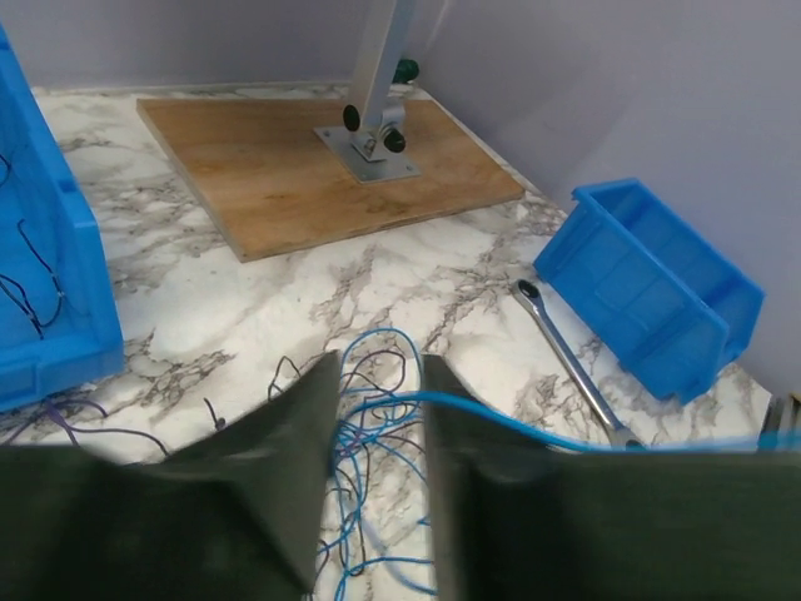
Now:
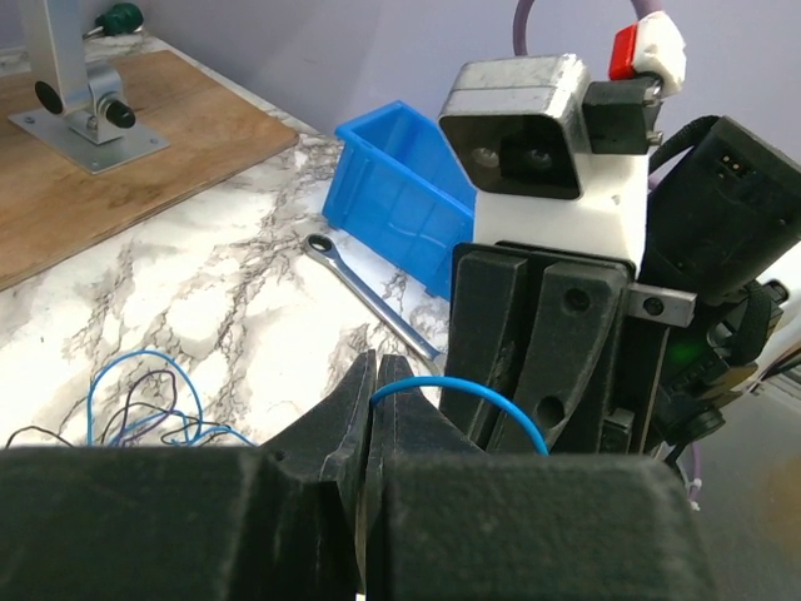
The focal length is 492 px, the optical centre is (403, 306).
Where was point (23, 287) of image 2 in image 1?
[294, 255]
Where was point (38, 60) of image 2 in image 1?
[356, 89]
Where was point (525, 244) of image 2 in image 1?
moved
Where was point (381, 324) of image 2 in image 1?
[569, 380]
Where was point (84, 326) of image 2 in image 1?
[329, 299]
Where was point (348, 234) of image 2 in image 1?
[553, 289]
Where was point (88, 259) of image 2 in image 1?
[341, 248]
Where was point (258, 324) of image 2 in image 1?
[461, 343]
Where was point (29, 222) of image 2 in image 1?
[310, 208]
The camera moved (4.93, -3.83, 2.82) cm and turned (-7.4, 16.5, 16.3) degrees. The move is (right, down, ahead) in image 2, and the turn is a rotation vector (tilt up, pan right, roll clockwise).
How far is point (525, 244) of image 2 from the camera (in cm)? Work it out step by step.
In image 1: it moved, so can't triangulate
Depth ≈ 16.9 cm
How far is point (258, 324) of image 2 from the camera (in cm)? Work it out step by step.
In image 1: (461, 343)
Lens distortion: small
Without the rotation = (461, 343) rotated by (7.4, -16.5, -16.3) degrees = (319, 282)
Disparity in x = 319 − 258 = 61 px
Pixels from centre = 319 − 403 = -84 px
Depth = (focal length × move right − pixels from centre × move ahead) ÷ disparity = (492 × 4.93 − (-84) × 2.82) ÷ 61 = (2425.56 − (-236.88)) ÷ 61 = 2662.44 ÷ 61 = 43.6 cm
